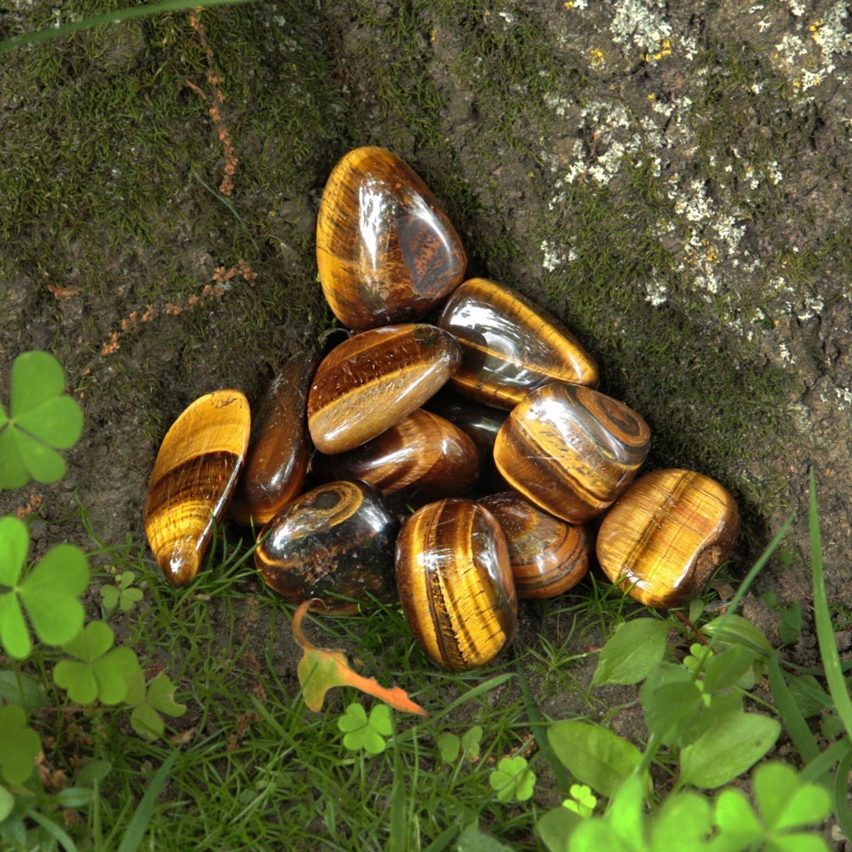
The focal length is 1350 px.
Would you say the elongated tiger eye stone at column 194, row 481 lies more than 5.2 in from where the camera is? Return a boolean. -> true
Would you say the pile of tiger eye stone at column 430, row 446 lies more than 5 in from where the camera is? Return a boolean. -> true
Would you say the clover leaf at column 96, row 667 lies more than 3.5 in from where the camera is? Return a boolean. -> true
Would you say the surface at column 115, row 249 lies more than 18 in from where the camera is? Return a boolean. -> false
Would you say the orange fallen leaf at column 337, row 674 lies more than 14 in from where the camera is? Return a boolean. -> false
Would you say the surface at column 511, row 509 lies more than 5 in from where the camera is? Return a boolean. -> true
